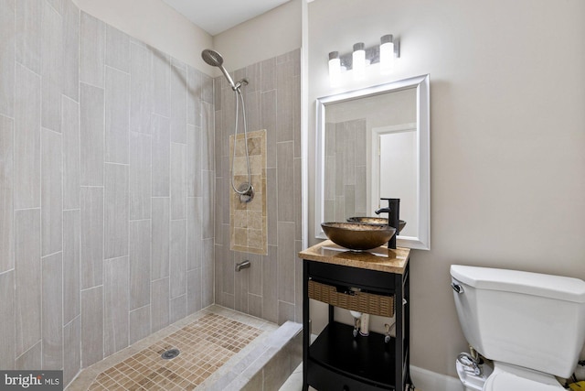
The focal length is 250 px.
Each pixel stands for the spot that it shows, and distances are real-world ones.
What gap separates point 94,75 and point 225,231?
1.42m

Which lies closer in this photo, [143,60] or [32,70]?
[32,70]

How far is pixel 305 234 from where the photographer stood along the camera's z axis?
1.88 m

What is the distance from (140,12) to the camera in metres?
1.78

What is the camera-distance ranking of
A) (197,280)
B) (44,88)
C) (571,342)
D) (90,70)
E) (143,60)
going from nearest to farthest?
1. (571,342)
2. (44,88)
3. (90,70)
4. (143,60)
5. (197,280)

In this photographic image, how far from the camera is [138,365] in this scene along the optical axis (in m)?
1.53

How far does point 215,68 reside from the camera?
235 cm

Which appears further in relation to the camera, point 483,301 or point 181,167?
point 181,167

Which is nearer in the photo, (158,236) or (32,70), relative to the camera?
(32,70)

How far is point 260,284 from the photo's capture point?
2.06 meters

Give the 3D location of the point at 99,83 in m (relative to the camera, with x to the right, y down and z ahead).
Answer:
(-1.19, -0.69, 1.55)

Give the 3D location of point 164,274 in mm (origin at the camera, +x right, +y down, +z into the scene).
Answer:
(-980, 604, 1932)

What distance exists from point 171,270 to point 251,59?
185cm

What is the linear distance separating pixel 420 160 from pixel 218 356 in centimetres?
173

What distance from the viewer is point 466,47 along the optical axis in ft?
4.47

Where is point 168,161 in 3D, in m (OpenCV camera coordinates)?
(-0.96, -0.26, 1.96)

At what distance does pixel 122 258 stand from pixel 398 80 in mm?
2109

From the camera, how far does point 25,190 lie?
43.0 inches

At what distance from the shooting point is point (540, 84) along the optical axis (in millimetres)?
1210

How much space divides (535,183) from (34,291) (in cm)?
239

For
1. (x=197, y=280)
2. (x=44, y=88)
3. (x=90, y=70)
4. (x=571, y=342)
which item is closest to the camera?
(x=571, y=342)

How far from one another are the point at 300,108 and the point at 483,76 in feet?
3.59

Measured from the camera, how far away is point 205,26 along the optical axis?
7.29 feet
